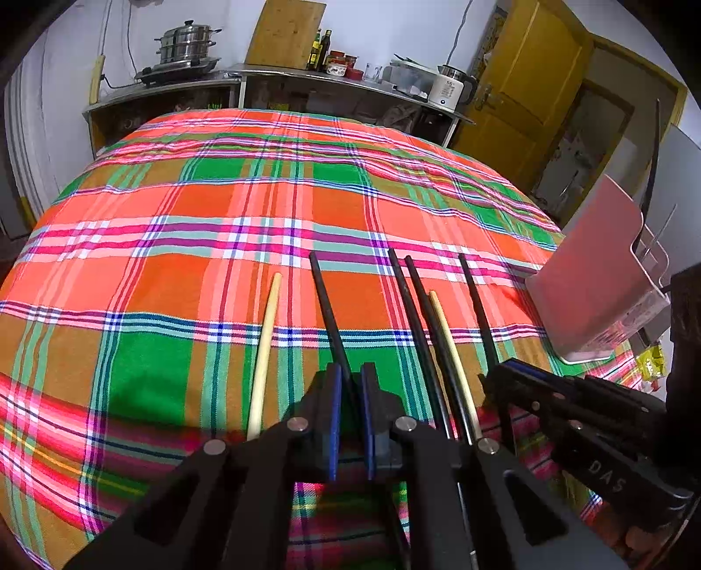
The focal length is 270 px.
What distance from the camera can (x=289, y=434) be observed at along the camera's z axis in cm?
7.4

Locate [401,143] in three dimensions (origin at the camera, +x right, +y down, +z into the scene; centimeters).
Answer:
(9.3, -26.9, 39.7)

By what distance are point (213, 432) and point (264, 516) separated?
6.4cm

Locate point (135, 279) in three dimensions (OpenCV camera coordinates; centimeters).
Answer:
(-12.1, -1.3, 12.0)

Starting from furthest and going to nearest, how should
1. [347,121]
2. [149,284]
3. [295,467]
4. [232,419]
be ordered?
1. [347,121]
2. [149,284]
3. [232,419]
4. [295,467]

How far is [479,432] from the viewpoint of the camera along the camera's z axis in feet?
0.39

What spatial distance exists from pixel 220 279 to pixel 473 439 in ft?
0.53

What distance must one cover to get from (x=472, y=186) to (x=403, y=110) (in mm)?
1279

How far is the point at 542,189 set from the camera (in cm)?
256.8

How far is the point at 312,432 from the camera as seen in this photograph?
0.250 ft

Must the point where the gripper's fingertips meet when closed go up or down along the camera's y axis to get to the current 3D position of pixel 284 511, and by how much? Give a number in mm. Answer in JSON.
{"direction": "down", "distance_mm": 16}

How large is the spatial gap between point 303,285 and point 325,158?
16.8cm

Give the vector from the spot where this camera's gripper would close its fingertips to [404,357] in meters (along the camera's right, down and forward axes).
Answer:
(0.032, -0.005, 0.010)

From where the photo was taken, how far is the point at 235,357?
4.59 inches

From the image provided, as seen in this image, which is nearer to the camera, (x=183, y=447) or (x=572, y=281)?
(x=183, y=447)

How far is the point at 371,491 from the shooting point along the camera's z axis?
96mm

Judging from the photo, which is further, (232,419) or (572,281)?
(572,281)

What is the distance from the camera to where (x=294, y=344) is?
0.13 meters

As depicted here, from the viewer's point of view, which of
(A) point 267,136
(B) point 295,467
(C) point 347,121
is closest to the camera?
(B) point 295,467

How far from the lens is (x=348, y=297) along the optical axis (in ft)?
0.51

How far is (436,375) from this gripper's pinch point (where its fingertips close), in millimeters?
49

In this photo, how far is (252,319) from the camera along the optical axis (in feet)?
0.42

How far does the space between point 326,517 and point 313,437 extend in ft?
0.16

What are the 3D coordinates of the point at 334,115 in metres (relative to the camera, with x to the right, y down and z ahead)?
(-0.061, -0.999, 1.201)

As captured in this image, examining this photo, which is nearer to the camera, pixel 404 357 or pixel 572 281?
pixel 404 357

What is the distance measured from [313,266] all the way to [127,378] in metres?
0.12

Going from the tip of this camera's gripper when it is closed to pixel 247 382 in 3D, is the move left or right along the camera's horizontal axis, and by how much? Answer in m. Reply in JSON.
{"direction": "left", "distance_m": 0.044}
